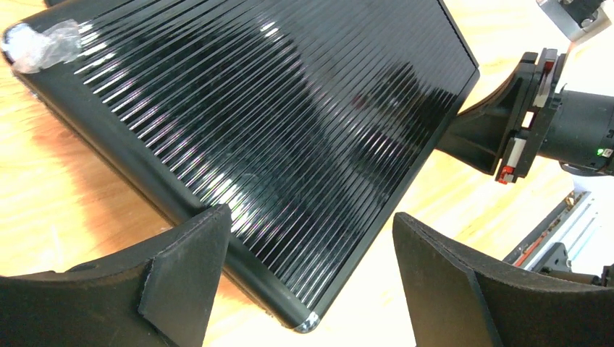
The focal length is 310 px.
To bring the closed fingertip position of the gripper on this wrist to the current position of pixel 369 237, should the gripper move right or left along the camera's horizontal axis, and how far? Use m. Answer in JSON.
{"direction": "right", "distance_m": 0.038}

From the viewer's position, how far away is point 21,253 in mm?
162

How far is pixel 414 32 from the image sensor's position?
258mm

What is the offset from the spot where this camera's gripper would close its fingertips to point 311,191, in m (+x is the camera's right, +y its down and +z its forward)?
(0.000, -0.010, 0.037)

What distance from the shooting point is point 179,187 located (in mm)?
147

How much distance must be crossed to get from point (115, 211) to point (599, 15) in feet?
1.077

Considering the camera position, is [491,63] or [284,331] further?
[491,63]

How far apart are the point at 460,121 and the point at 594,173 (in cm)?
11.0

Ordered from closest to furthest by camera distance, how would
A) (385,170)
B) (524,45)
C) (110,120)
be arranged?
(110,120) < (385,170) < (524,45)

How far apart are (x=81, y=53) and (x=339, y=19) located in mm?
154

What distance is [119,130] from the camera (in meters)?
0.137

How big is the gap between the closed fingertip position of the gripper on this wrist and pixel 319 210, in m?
0.039

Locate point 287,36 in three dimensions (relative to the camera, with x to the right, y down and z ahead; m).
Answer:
(-0.015, -0.085, 0.189)

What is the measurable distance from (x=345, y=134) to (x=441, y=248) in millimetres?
121

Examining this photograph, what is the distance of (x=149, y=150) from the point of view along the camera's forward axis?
0.465 feet

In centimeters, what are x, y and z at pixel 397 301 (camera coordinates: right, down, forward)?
(8.3, 12.1, 30.2)

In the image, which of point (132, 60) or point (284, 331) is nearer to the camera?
point (132, 60)

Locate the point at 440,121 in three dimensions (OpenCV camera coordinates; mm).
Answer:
(108, -46, 262)

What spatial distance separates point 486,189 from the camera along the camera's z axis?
410mm

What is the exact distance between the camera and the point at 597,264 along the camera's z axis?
597mm

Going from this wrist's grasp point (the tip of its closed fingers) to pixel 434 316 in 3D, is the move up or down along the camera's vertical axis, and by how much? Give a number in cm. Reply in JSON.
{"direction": "down", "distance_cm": 2.5}

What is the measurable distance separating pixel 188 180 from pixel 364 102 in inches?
5.08

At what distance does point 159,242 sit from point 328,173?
11.5 centimetres

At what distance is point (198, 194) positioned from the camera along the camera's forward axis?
0.151m

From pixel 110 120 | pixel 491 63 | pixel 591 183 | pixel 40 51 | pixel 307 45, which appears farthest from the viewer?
pixel 591 183

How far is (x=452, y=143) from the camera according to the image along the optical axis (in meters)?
0.312

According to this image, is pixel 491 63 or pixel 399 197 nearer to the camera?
pixel 399 197
